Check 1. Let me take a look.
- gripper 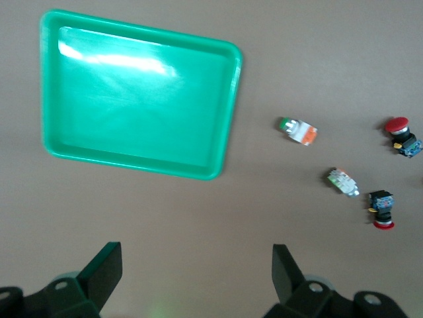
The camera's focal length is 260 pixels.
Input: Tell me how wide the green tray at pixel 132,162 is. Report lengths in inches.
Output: 13.4
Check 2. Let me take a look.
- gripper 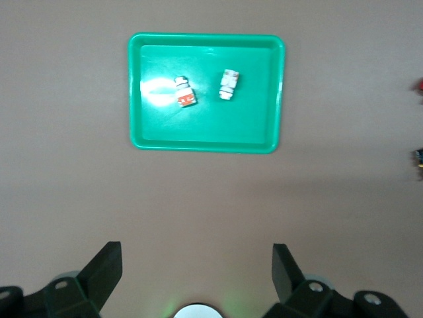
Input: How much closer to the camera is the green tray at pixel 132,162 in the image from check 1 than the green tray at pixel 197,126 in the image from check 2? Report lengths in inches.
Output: 4.2
